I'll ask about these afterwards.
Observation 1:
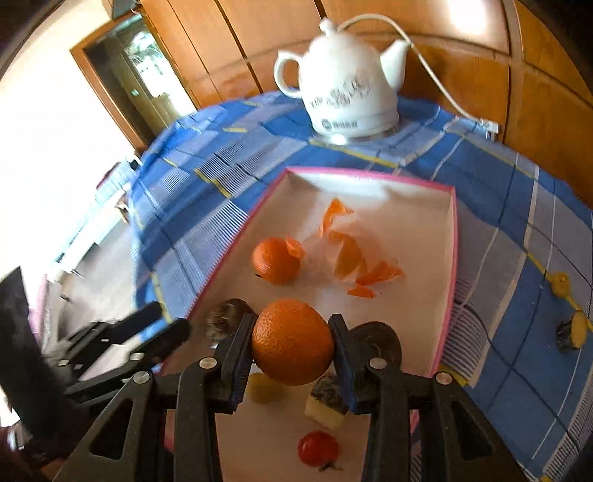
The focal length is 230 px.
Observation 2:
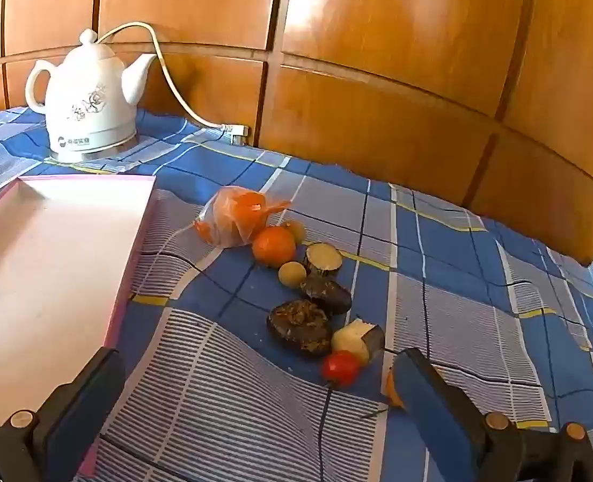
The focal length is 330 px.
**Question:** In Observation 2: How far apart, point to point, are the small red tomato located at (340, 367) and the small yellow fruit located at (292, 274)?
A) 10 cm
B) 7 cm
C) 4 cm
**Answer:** A) 10 cm

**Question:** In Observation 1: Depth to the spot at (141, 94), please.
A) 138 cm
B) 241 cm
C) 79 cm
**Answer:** B) 241 cm

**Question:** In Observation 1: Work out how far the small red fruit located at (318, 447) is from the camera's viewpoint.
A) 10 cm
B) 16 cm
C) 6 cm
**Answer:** A) 10 cm

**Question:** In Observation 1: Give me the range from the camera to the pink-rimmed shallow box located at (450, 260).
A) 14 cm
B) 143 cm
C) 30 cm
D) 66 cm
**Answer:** A) 14 cm

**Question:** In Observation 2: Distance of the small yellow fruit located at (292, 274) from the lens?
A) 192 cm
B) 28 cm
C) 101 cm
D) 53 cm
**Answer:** B) 28 cm

